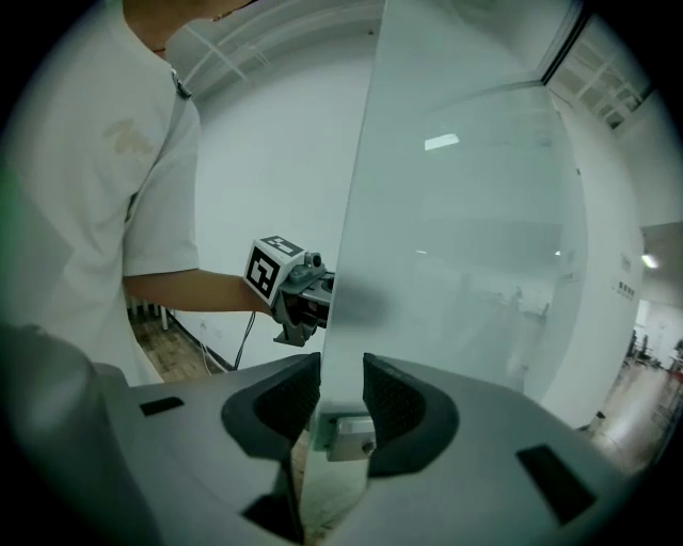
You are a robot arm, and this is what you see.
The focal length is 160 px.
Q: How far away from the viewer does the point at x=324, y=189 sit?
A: 779 millimeters
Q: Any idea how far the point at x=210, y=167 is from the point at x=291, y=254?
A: 1623 millimeters
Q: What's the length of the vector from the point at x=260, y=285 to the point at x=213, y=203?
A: 1363 millimeters
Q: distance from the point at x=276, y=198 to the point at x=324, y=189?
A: 304 millimeters
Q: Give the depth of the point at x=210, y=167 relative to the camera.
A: 1036 millimeters
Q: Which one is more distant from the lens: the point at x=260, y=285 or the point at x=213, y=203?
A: the point at x=213, y=203
